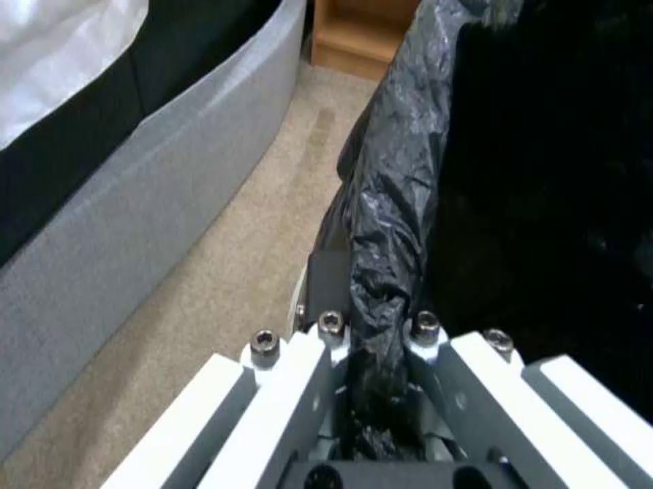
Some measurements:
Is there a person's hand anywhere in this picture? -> No, there is no hand to be seen.
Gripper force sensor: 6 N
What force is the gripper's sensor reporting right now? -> The gripper's force sensor is reporting 6 N.
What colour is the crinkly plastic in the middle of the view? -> The crinkly plastic is black.
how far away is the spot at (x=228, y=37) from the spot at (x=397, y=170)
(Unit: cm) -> 56
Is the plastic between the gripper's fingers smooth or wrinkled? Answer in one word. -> Wrinkled
